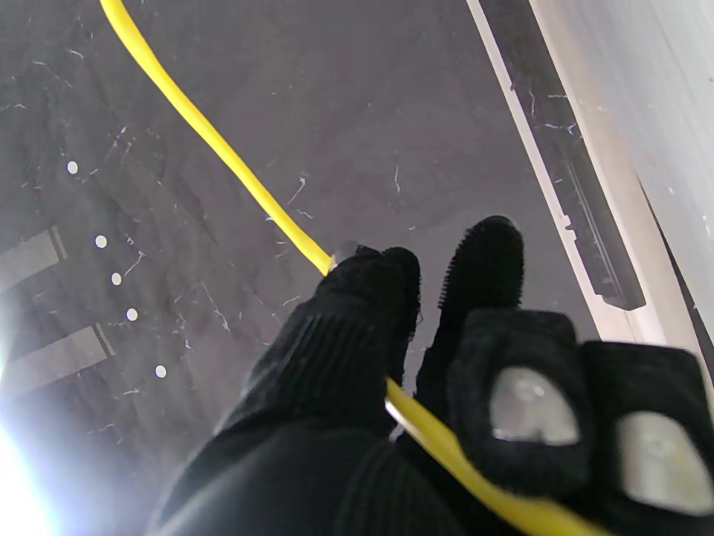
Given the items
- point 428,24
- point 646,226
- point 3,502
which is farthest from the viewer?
point 3,502

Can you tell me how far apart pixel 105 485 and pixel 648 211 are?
85.0cm

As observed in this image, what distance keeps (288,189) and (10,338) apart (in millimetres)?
545

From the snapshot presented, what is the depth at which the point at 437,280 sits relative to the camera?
1.632 feet

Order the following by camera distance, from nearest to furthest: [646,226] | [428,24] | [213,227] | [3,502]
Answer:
1. [646,226]
2. [428,24]
3. [213,227]
4. [3,502]

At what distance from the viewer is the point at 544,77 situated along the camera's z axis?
42.4 cm

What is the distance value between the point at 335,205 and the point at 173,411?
391mm

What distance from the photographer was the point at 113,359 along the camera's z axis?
647 millimetres

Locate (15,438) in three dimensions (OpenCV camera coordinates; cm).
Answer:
(-56.9, 28.7, 73.4)

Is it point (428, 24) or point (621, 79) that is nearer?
point (621, 79)

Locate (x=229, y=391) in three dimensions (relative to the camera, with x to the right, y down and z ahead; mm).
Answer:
(-178, 174, 593)

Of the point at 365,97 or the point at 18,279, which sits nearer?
the point at 365,97

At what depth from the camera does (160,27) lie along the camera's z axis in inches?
22.20

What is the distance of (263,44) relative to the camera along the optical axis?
52.4cm

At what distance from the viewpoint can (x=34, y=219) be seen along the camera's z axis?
663 mm

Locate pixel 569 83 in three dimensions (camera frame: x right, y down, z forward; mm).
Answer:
(220, -191, 400)

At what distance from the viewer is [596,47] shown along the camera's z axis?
12.08 inches

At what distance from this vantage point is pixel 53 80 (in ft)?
2.045

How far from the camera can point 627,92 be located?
0.289 m

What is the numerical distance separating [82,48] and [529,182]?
0.631m

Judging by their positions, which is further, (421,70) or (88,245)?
(88,245)

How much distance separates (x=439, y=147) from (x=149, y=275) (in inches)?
17.35

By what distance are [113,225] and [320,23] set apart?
0.403 m
